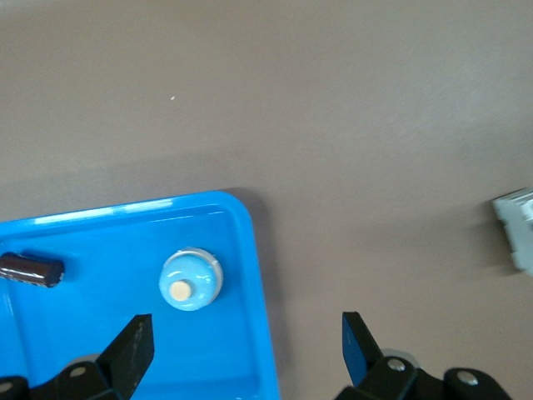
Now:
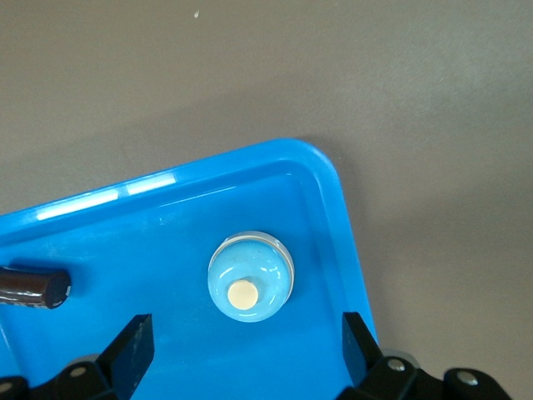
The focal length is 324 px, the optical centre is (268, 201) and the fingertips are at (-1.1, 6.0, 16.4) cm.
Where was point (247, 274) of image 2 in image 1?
[185, 277]
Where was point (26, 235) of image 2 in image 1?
[36, 233]
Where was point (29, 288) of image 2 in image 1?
[35, 271]
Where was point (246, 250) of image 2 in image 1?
[187, 261]
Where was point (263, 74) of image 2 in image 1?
[212, 143]
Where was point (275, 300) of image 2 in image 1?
[204, 297]
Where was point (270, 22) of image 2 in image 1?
[220, 110]
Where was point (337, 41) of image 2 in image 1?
[264, 128]
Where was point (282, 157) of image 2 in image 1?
[217, 202]
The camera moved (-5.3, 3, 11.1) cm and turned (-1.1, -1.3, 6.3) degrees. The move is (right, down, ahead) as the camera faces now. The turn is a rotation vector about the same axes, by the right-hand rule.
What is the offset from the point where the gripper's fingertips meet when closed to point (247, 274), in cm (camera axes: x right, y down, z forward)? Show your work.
In image 1: (185, 277)
Lens distortion: small
Without the rotation = (185, 277) rotated by (1.1, 1.3, -6.3) degrees = (202, 278)
Disparity in x = 202 - 247 = -45 px
Pixels from centre = 202 - 268 = -66 px
Depth = (focal length * move right - pixels from centre * move ahead) / disparity = (324 * (-5.3) - (-66) * 11.1) / (-45) = (-1717.2 - (-732.6)) / (-45) = -984.6 / (-45) = 21.9 cm
Right of the camera = (x - centre x) * depth / focal length = (247 - 268) * 21.9 / 324 = -1.4 cm
Down from the camera = (y - centre y) * depth / focal length = (274 - 201) * 21.9 / 324 = 4.9 cm
From the fingertips = (right, down, depth) - fingertips = (-1.4, 4.9, 21.9) - (-1.1, 6.0, 16.4) = (-0.3, -1.1, 5.5) cm
Between the fingers? no
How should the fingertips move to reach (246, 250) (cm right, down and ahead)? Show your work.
In image 1: (187, 261)
Lens distortion: small
Without the rotation = (187, 261) rotated by (1.1, 1.3, -6.3) degrees = (202, 262)
Disparity in x = 202 - 246 = -44 px
Pixels from centre = 202 - 268 = -66 px
Depth = (focal length * move right - pixels from centre * move ahead) / disparity = (324 * (-5.3) - (-66) * 11.1) / (-44) = (-1717.2 - (-732.6)) / (-44) = -984.6 / (-44) = 22.4 cm
Right of the camera = (x - centre x) * depth / focal length = (246 - 268) * 22.4 / 324 = -1.5 cm
Down from the camera = (y - centre y) * depth / focal length = (250 - 201) * 22.4 / 324 = 3.4 cm
From the fingertips = (right, down, depth) - fingertips = (-1.5, 3.4, 22.4) - (-1.1, 6.0, 16.4) = (-0.4, -2.6, 6.0) cm
Between the fingers? no
